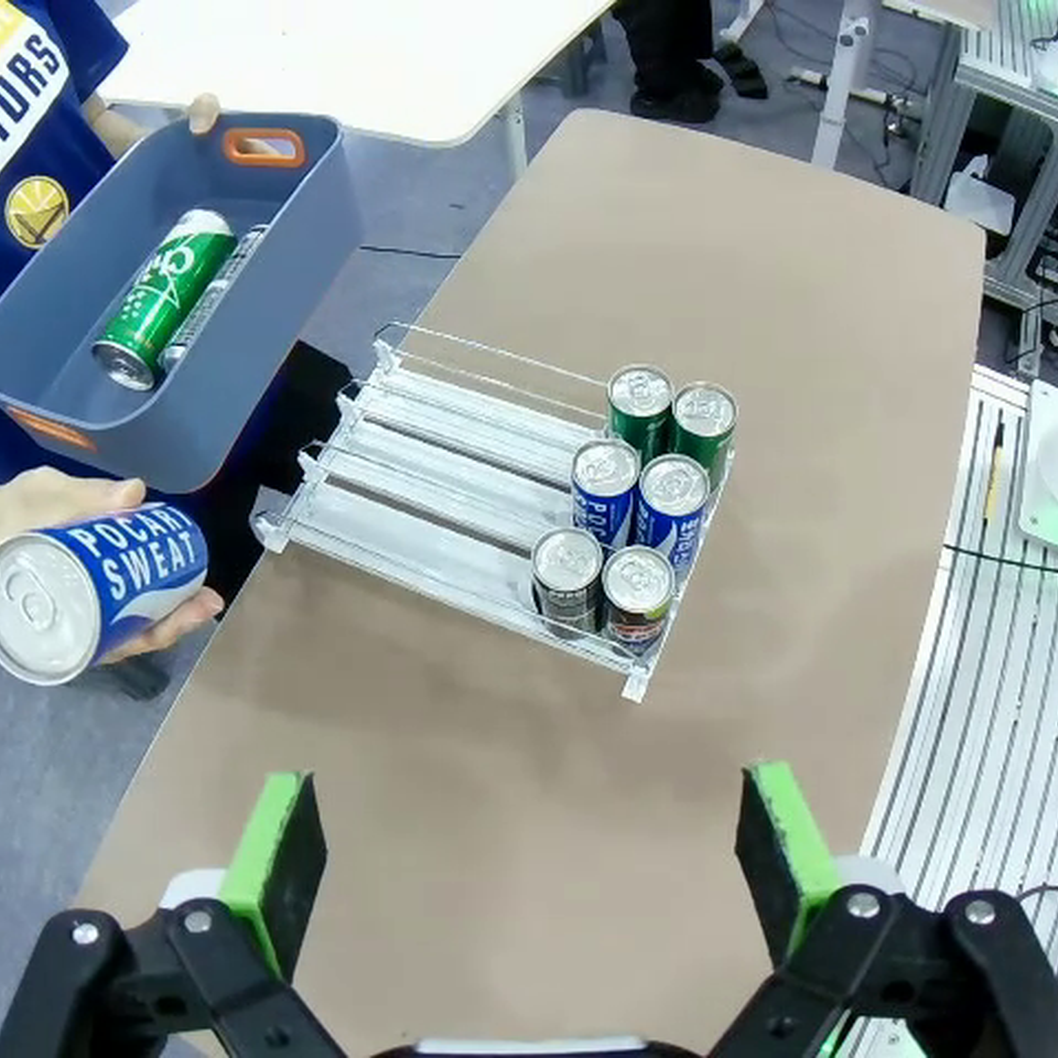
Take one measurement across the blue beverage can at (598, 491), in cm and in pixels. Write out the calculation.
True size: about 4.4 cm
Edges: (574, 488), (634, 496)
Size in pixels = sqrt((634 - 574)^2 + (496 - 488)^2) = 61 px
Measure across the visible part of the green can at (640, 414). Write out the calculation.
True size: about 4.7 cm
Edges: (609, 414), (668, 414)
Size in pixels = 668 - 609 = 59 px
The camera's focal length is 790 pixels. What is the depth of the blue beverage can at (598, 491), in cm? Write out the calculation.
Distance = focal length * true size / size in pixels = 790 * 4.4 / 61 = 57.0 cm
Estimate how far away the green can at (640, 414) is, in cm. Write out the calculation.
Distance = focal length * true size / size in pixels = 790 * 4.7 / 59 = 62.9 cm
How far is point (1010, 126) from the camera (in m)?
1.735
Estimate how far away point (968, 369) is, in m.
0.778
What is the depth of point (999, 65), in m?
1.317
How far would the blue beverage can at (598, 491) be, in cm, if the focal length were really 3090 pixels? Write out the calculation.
Distance = focal length * true size / size in pixels = 3090 * 4.4 / 61 = 222.9 cm
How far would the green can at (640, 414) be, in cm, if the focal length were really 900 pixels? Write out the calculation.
Distance = focal length * true size / size in pixels = 900 * 4.7 / 59 = 71.7 cm
